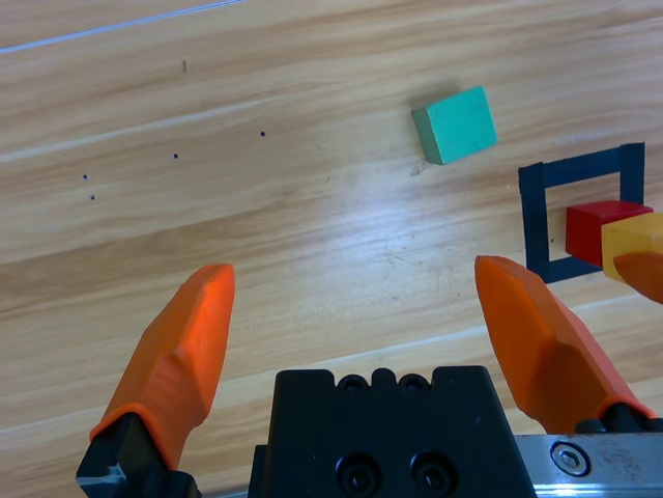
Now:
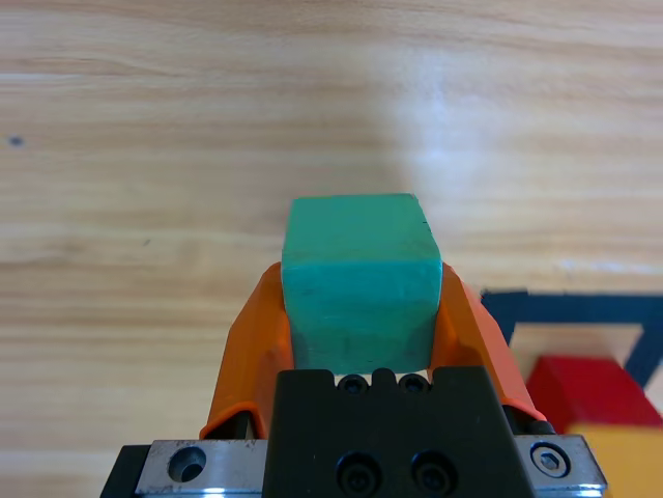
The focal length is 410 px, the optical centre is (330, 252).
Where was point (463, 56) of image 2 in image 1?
[471, 43]
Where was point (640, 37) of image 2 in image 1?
[547, 17]
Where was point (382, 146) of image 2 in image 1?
[444, 95]
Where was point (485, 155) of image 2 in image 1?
[495, 87]
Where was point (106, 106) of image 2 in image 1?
[308, 104]
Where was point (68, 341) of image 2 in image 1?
[279, 264]
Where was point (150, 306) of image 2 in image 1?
[329, 224]
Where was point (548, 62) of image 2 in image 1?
[511, 37]
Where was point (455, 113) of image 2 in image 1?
[475, 70]
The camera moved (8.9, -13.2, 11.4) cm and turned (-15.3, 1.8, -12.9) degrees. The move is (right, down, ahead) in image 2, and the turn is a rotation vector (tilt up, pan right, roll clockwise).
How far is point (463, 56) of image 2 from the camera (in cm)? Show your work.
In image 1: (471, 43)
Lens distortion: small
With the camera's turn undone = (471, 43) rotated by (15.3, -1.8, 12.9) degrees = (546, -70)
Parallax in y = -70 - 56 = -126 px
Pixels from centre = -70 - 252 = -322 px
Depth = (focal length * move down - pixels from centre * move ahead) / parallax = (410 * (-13.2) - (-322) * 11.4) / (-126) = (-5412 - (-3670.8)) / (-126) = -1741.2 / (-126) = 13.8 cm
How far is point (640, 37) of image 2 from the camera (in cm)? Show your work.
In image 1: (547, 17)
Lens distortion: small
With the camera's turn undone = (547, 17) rotated by (15.3, -1.8, 12.9) degrees = (641, -81)
Parallax in y = -81 - 37 = -118 px
Pixels from centre = -81 - 252 = -333 px
Depth = (focal length * move down - pixels from centre * move ahead) / parallax = (410 * (-13.2) - (-333) * 11.4) / (-118) = (-5412 - (-3796.2)) / (-118) = -1615.8 / (-118) = 13.7 cm
